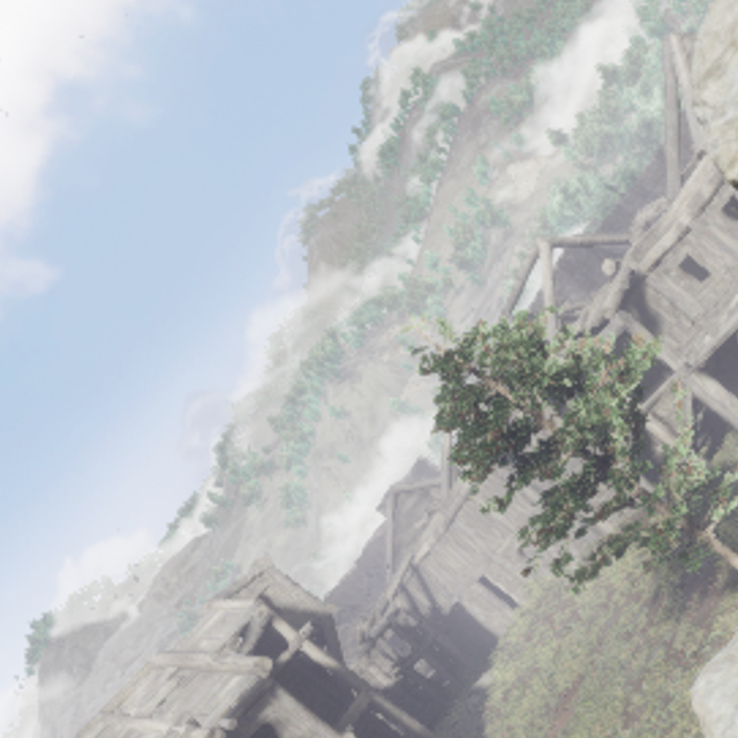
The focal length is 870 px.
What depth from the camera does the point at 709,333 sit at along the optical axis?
21.6m

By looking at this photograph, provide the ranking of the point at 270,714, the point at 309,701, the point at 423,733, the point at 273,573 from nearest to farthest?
the point at 270,714 → the point at 423,733 → the point at 309,701 → the point at 273,573

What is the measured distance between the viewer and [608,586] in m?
27.4

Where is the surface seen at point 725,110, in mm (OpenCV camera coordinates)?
(3246, -2350, 7387)

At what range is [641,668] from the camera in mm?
18991

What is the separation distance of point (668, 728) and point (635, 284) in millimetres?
13526

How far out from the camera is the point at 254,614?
28.6m

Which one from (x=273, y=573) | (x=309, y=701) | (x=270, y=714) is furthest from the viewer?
(x=273, y=573)

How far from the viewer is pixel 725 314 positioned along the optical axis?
2178 centimetres

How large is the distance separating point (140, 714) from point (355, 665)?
19.7 metres

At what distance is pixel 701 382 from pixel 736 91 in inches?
651

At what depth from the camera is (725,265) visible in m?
22.7

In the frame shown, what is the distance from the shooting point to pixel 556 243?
31849 mm

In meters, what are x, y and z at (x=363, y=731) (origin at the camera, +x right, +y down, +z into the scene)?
(0.12, 12.09, 29.83)

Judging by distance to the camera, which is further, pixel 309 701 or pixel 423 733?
pixel 309 701

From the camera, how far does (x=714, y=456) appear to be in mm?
24774

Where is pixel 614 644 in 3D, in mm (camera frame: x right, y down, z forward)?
(6662, 7379, 22537)

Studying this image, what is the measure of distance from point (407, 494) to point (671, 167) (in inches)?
1113

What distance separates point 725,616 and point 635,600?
7744 mm

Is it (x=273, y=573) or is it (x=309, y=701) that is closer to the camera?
(x=309, y=701)

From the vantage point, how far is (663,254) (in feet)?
78.3

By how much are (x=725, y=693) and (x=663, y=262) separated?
54.6 ft
